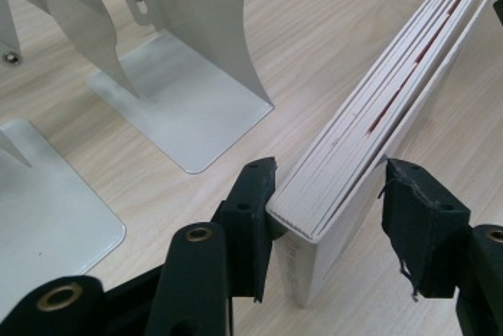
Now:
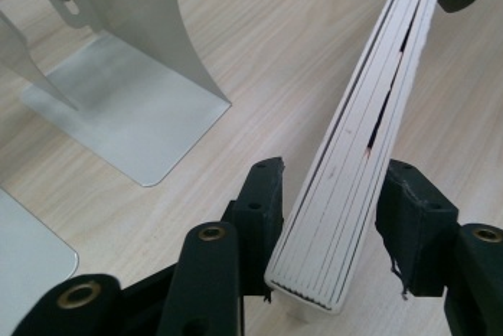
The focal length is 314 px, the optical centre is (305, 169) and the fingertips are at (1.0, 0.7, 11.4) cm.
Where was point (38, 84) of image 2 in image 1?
[106, 70]
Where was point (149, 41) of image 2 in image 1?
[205, 41]
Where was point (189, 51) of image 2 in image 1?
[243, 52]
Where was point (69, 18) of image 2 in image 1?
[138, 16]
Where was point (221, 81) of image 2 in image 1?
[267, 84]
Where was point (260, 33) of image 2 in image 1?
[305, 45]
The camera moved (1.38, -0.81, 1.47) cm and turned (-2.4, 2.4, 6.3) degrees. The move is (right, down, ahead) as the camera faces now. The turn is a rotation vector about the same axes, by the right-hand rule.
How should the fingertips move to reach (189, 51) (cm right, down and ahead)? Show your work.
In image 1: (243, 52)
Lens distortion: small
With the camera's turn undone = (243, 52) rotated by (2.4, -2.4, -6.3) degrees = (215, 44)
Disparity in x = 215 - 189 = 26 px
Pixels from centre = 215 - 305 = -90 px
Depth = (focal length * move right - pixels from centre * move ahead) / disparity = (314 * 1.38 - (-90) * 1.47) / 26 = (433.32 - (-132.3)) / 26 = 565.62 / 26 = 21.8 cm
Right of the camera = (x - centre x) * depth / focal length = (189 - 305) * 21.8 / 314 = -8.1 cm
Down from the camera = (y - centre y) * depth / focal length = (51 - 169) * 21.8 / 314 = -8.2 cm
From the fingertips = (right, down, depth) - fingertips = (-8.1, -8.2, 21.8) - (1.0, 0.7, 11.4) = (-9.1, -8.9, 10.4) cm
Would the fingertips close on that exact spot? no
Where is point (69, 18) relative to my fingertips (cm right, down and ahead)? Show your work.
In image 1: (138, 16)
Lens distortion: small
With the camera's turn undone = (138, 16) rotated by (2.4, -2.4, -6.3) degrees = (100, 16)
Disparity in x = 100 - 69 = 31 px
Pixels from centre = 100 - 305 = -205 px
Depth = (focal length * move right - pixels from centre * move ahead) / disparity = (314 * 1.38 - (-205) * 1.47) / 31 = (433.32 - (-301.35)) / 31 = 734.67 / 31 = 23.7 cm
Right of the camera ~ -18.0 cm
Down from the camera ~ -11.5 cm
From the fingertips = (right, down, depth) - fingertips = (-18.0, -11.5, 23.7) - (1.0, 0.7, 11.4) = (-19.0, -12.2, 12.3) cm
Would the fingertips close on that exact spot? no
